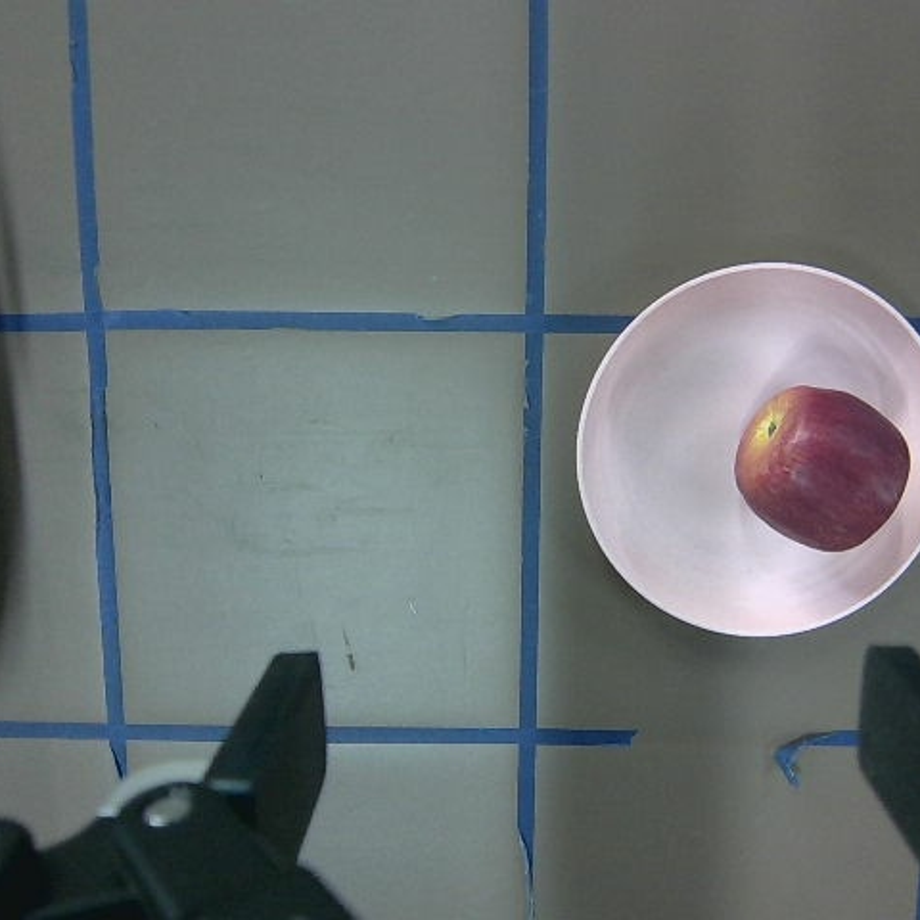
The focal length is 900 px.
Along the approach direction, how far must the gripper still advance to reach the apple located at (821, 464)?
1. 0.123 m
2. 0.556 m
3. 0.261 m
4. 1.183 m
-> 3.
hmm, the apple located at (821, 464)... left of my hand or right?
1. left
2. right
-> 2.
